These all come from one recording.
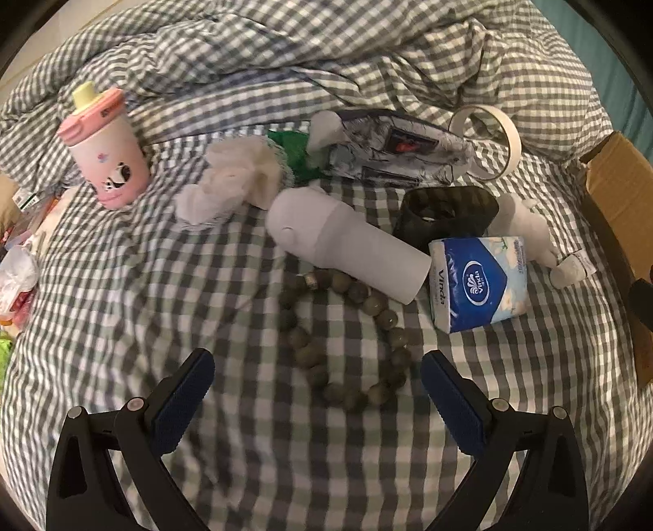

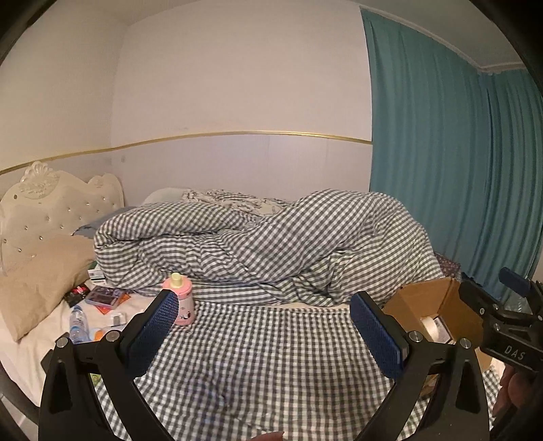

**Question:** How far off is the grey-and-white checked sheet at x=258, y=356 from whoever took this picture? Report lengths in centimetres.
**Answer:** approx. 44.9 centimetres

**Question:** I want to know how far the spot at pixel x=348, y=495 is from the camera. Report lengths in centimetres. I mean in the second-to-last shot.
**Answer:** approx. 9.0 centimetres

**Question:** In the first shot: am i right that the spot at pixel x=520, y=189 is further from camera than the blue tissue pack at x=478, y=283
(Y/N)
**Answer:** Y

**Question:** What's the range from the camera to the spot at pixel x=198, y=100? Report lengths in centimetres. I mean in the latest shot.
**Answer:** approx. 120.1 centimetres

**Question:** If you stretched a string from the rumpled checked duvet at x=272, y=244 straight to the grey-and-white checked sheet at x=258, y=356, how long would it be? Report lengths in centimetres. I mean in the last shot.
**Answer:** approx. 30.1 centimetres

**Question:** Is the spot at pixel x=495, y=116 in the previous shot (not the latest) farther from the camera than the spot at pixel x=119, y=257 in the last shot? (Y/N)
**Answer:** N

